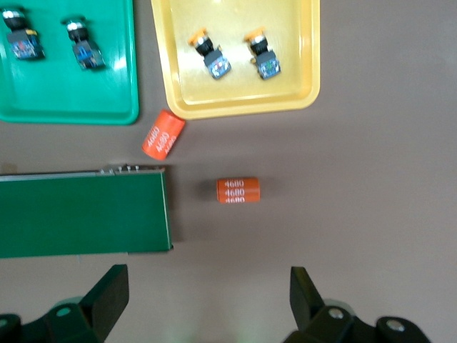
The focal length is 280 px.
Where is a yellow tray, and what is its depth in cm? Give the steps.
Position in the image: (196, 96)
Opposite edges: (161, 59), (319, 59)
Apparent span = 319 − 161 = 158 px
True span ≈ 26.7 cm
Depth = focal length × true span / apparent span = 280 × 26.7 / 158 = 47.3 cm
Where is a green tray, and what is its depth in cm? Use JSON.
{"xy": [48, 89], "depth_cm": 48.6}
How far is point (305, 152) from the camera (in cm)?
53.4
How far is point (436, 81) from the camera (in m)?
0.503
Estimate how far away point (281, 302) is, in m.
0.634
